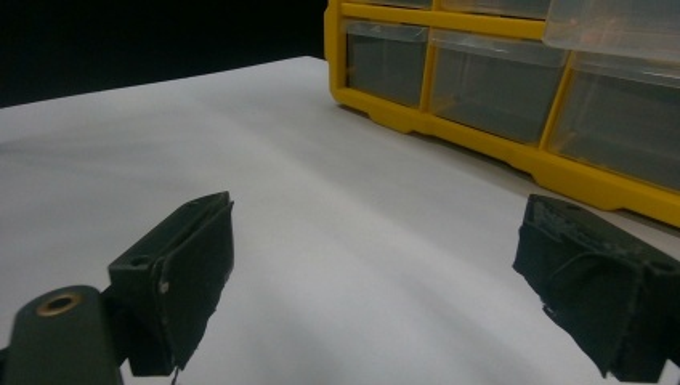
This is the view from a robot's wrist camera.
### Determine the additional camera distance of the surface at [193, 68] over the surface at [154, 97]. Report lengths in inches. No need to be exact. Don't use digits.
four inches

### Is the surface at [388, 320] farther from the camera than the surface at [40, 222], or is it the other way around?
the surface at [40, 222]

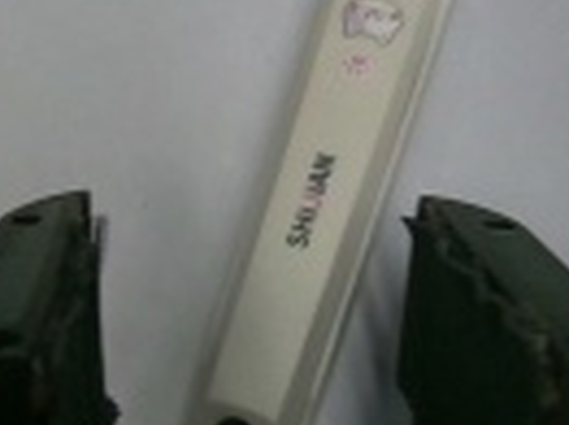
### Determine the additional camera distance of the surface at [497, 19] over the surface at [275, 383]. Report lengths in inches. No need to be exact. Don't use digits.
one inch

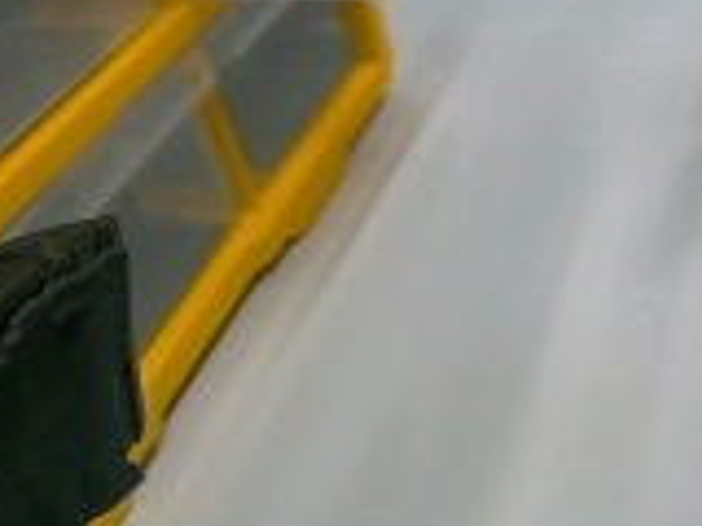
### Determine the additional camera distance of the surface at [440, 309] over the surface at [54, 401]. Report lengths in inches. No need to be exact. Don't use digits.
twelve inches

